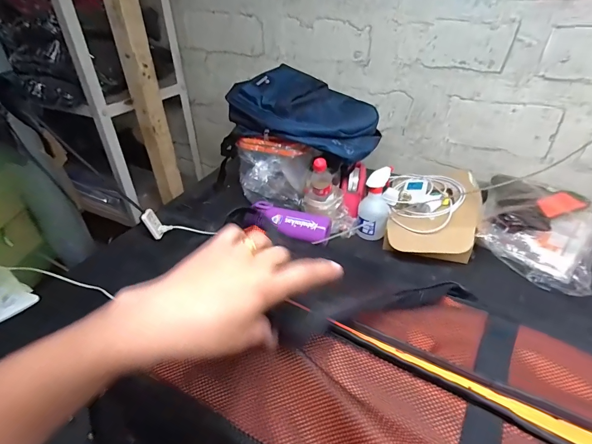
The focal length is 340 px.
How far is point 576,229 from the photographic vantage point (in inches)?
33.59

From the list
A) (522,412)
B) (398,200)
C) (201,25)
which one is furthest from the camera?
(201,25)

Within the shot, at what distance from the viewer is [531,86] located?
3.123 feet

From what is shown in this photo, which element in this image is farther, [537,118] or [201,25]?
[201,25]

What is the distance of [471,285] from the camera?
0.80 metres

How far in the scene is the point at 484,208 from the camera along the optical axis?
910 millimetres

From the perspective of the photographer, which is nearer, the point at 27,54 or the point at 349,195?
the point at 349,195

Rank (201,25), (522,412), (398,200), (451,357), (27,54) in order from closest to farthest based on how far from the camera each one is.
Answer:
(522,412)
(451,357)
(398,200)
(27,54)
(201,25)

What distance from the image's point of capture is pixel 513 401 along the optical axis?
0.27 meters

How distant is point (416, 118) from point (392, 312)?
943mm

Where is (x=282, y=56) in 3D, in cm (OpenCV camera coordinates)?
(-4.9, -60.3, 124.9)

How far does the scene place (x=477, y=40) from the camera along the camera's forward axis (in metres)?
0.95

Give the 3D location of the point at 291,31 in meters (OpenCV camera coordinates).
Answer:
(-0.015, -0.661, 1.183)

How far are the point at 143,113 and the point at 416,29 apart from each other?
0.88 meters

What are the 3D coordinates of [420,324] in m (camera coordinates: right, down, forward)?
(0.125, 0.103, 0.343)

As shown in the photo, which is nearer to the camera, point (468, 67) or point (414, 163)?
point (468, 67)

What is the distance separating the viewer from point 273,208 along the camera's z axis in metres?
0.91

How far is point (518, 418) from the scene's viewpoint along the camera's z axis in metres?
0.25

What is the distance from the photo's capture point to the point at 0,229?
1018 mm

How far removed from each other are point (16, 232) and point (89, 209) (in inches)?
13.31

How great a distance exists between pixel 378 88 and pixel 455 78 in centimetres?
23.3

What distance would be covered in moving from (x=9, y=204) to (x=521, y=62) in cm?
151.4

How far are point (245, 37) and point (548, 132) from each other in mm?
1057
